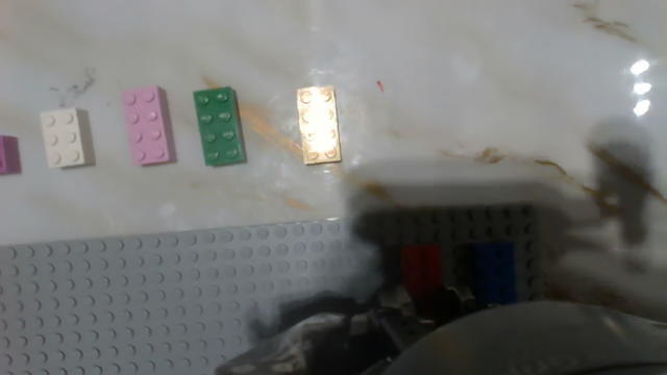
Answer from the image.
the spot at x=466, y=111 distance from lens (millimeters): 211
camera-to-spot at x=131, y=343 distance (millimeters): 214
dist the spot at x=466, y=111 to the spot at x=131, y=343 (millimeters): 183
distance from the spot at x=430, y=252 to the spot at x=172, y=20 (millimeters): 152
